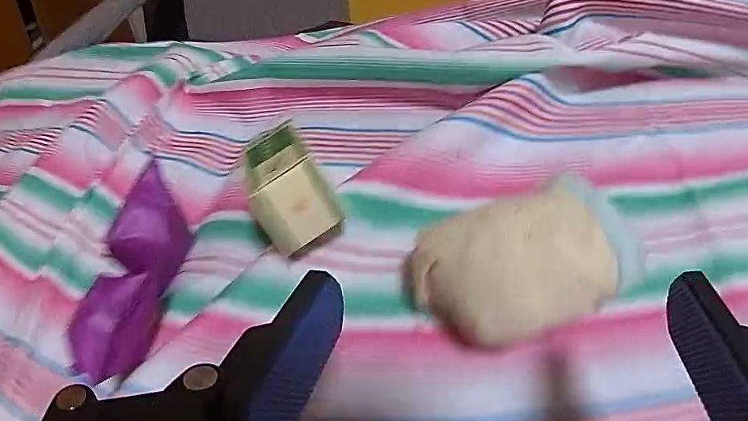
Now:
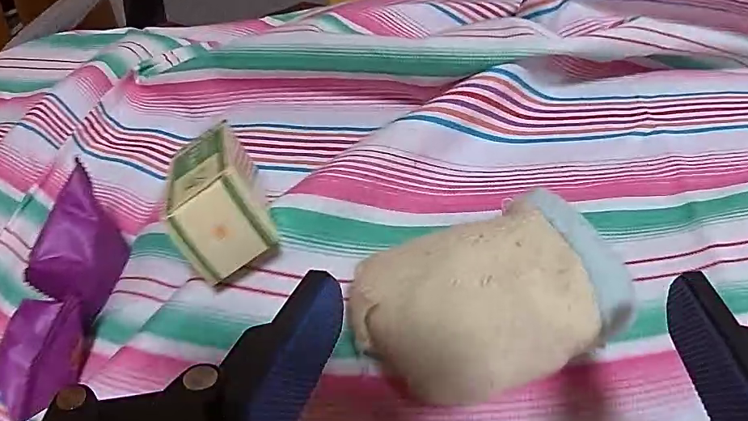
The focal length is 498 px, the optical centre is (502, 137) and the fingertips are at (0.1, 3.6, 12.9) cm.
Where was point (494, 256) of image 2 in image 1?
[532, 221]
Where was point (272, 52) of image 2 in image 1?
[317, 63]
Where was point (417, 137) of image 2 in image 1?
[456, 135]
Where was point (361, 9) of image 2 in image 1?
[394, 26]
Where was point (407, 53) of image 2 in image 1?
[441, 65]
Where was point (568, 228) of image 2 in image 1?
[589, 203]
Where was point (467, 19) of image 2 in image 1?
[493, 35]
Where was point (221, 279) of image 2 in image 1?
[293, 251]
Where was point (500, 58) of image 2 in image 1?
[524, 69]
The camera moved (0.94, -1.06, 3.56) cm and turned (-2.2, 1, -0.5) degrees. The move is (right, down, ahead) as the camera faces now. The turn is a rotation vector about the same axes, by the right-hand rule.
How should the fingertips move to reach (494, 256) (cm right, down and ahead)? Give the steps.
Same point in image 1: (532, 221)
Lens distortion: small
With the camera's turn undone = (532, 221) rotated by (2.2, -1, 0.5) degrees = (522, 202)
Shift in y = 202 - 256 = -54 px
Pixels from centre = 202 - 137 = 65 px
Depth = (focal length * move down - pixels from centre * move ahead) / shift = (498 * (-1.06) - 65 * 3.56) / (-54) = (-527.88 - 231.4) / (-54) = -759.28 / (-54) = 14.1 cm
Right of the camera = (x - centre x) * depth / focal length = (494 - 502) * 14.1 / 498 = -0.2 cm
Down from the camera = (y - centre y) * depth / focal length = (256 - 137) * 14.1 / 498 = 3.4 cm
Offset = (right, down, depth) - fingertips = (-0.2, 3.4, 14.1) - (0.1, 3.6, 12.9) = (-0.3, -0.2, 1.2) cm
Is that point where the fingertips would close? maybe
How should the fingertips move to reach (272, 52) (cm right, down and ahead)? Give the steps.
Same point in image 1: (317, 63)
Lens distortion: too large to triangulate
Depth: about 24.4 cm
Right of the camera: about -12.3 cm
Down from the camera: about -4.6 cm
Offset = (right, down, depth) - fingertips = (-12.3, -4.6, 24.4) - (0.1, 3.6, 12.9) = (-12.4, -8.2, 11.5) cm
Is that point where the fingertips would close? no
